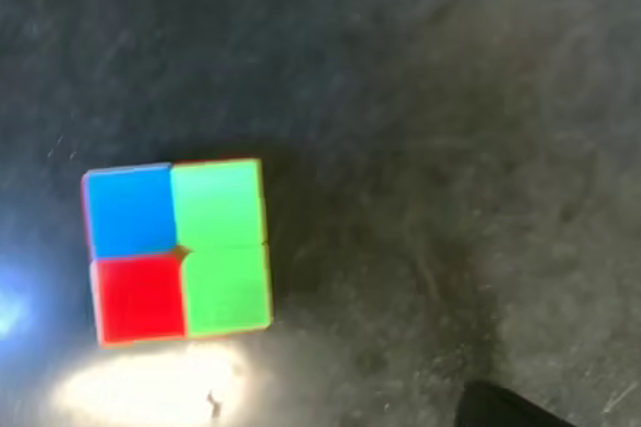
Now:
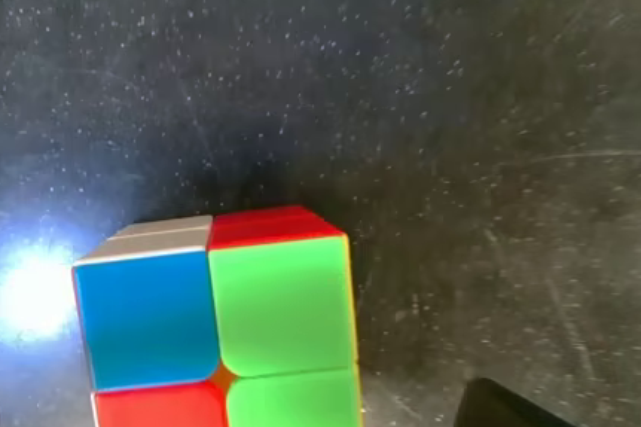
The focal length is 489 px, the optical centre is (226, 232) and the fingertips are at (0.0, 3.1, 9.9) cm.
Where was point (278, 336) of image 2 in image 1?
[214, 224]
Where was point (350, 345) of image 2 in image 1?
[260, 231]
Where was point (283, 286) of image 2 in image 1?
[217, 191]
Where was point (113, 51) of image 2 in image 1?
[101, 56]
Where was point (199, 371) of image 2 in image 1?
[163, 246]
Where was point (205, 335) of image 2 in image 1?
[168, 223]
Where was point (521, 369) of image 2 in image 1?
[389, 291]
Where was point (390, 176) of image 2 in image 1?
[293, 153]
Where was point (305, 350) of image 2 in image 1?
[231, 233]
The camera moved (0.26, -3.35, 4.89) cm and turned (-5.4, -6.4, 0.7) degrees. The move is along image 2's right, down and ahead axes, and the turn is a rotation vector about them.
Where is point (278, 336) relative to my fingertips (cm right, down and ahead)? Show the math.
Same point in image 1: (214, 224)
Lens distortion: small
Corrected for the turn = (214, 224) rotated by (5.4, 6.4, -0.7) degrees = (268, 177)
Parallax in y = 177 - 336 = -159 px
Pixels from centre = 177 - 232 = -55 px
Depth = (focal length * move down - pixels from centre * move ahead) / parallax = (489 * (-3.35) - (-55) * 4.89) / (-159) = (-1638.15 - (-268.95)) / (-159) = -1369.2 / (-159) = 8.6 cm
Right of the camera = (x - centre x) * depth / focal length = (278 - 226) * 8.6 / 489 = 0.9 cm
Down from the camera = (y - centre y) * depth / focal length = (336 - 232) * 8.6 / 489 = 1.8 cm
From the fingertips = (right, down, depth) - fingertips = (0.9, 1.8, 8.6) - (0.0, 3.1, 9.9) = (0.9, -1.3, -1.3) cm
Is that point where the fingertips would close? maybe
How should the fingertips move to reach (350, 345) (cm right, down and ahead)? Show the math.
Same point in image 1: (260, 231)
Lens distortion: small
Corrected for the turn = (260, 231) rotated by (5.4, 6.4, -0.7) degrees = (316, 184)
Parallax in y = 184 - 345 = -161 px
Pixels from centre = 184 - 232 = -48 px
Depth = (focal length * move down - pixels from centre * move ahead) / parallax = (489 * (-3.35) - (-48) * 4.89) / (-161) = (-1638.15 - (-234.72)) / (-161) = -1403.43 / (-161) = 8.7 cm
Right of the camera = (x - centre x) * depth / focal length = (350 - 226) * 8.7 / 489 = 2.2 cm
Down from the camera = (y - centre y) * depth / focal length = (345 - 232) * 8.7 / 489 = 2.0 cm
From the fingertips = (right, down, depth) - fingertips = (2.2, 2.0, 8.7) - (0.0, 3.1, 9.9) = (2.2, -1.1, -1.2) cm
Is that point where the fingertips would close? maybe
